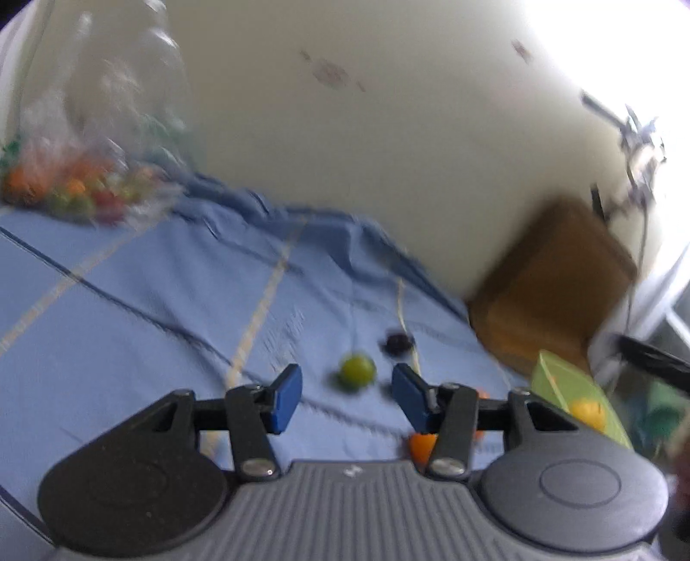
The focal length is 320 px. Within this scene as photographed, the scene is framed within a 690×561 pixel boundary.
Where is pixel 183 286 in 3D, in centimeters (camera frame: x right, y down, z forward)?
(-14.4, -0.9, 24.6)

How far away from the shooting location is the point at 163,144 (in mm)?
277

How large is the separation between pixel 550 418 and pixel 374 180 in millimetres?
384

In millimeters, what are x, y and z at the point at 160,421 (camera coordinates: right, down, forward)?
(-55, 36, 75)

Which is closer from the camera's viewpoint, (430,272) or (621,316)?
(430,272)

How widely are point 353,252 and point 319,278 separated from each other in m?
0.074

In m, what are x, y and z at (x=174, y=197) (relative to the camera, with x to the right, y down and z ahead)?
(-0.205, -0.114, 0.317)

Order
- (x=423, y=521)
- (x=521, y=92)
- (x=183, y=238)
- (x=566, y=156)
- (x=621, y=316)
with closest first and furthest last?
(x=423, y=521)
(x=183, y=238)
(x=521, y=92)
(x=566, y=156)
(x=621, y=316)

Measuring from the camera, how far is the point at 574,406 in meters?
0.325

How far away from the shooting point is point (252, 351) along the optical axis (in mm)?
233

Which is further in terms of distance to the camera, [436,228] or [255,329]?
[436,228]

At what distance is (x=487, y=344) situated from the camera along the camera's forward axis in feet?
1.474

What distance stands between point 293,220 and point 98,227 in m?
0.239

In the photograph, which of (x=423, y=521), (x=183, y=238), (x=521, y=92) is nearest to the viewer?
(x=423, y=521)

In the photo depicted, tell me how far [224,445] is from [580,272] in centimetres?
59.1

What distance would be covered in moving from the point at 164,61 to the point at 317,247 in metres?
0.291

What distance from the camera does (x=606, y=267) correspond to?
1.543 ft

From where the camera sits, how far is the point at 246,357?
22.4 cm

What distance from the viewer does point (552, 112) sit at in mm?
344

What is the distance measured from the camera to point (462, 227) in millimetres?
451

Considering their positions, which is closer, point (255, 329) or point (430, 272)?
point (255, 329)

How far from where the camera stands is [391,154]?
0.388 meters

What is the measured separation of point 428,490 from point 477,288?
50.2 centimetres
